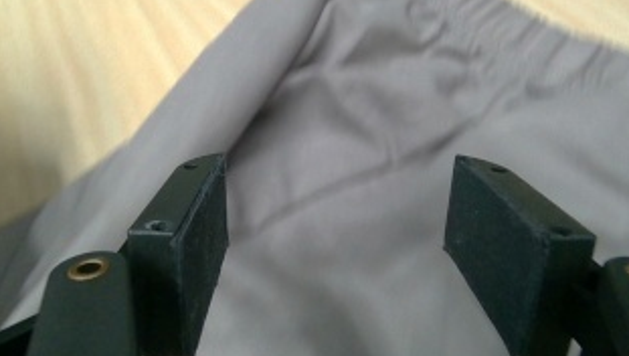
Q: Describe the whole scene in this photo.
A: A wrinkled grey piece of fabric, with a gathered edge near the top right, lies on a light wood-grain surface. Two dark gripper fingers reach in from the lower left and lower right, with the cloth visible between them.
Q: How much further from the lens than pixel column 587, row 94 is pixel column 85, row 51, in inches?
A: 1.5 in
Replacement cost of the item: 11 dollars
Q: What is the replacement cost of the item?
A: The replacement cost is 11 dollars.
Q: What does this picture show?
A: The picture shows the two dark fingers of a gripper over a crumpled grey cloth on a pale wooden surface.
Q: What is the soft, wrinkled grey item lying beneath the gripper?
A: A piece of grey fabric, possibly clothing
